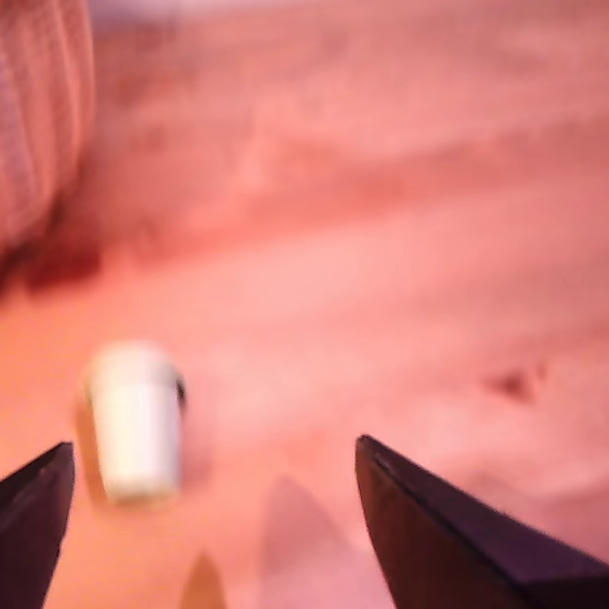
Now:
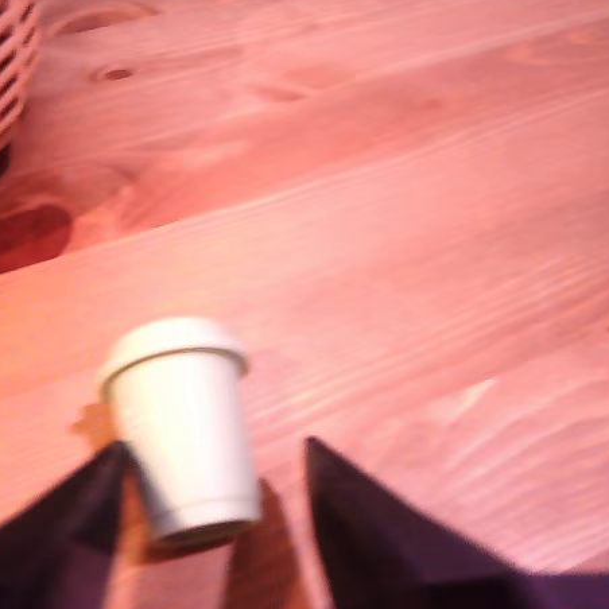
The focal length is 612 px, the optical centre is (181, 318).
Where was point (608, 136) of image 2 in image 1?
[531, 227]
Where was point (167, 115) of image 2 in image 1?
[187, 182]
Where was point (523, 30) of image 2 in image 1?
[491, 126]
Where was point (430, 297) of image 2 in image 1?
[352, 344]
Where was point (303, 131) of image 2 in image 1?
[289, 204]
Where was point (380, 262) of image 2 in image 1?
[322, 314]
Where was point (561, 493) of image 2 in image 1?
hidden
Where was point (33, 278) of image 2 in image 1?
[71, 303]
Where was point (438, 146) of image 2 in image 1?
[390, 225]
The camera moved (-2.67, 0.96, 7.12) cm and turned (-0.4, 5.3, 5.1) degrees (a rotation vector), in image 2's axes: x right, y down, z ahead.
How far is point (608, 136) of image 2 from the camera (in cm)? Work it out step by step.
Match in image 1: (531, 227)
Lens distortion: small
Corrected for the turn = (531, 227) rotated by (0.4, -5.3, -5.1) degrees = (451, 200)
Disparity in x = 451 − 608 = -157 px
Pixels from centre = 451 − 181 = 270 px
Depth = (focal length × move right − pixels from centre × move ahead) / disparity = (612 × (-2.67) − 270 × 7.12) / (-157) = (-1634.04 − 1922.4) / (-157) = -3556.44 / (-157) = 22.7 cm
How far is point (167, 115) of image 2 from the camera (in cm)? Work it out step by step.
Match in image 1: (187, 182)
Lens distortion: small
Corrected for the turn = (187, 182) rotated by (0.4, -5.3, -5.1) degrees = (118, 179)
Disparity in y = 179 − 115 = 64 px
Pixels from centre = 179 − 318 = -139 px
Depth = (focal length × move down − pixels from centre × move ahead) / disparity = (612 × 0.96 − (-139) × 7.12) / 64 = (587.52 − (-989.68)) / 64 = 1577.2 / 64 = 24.6 cm
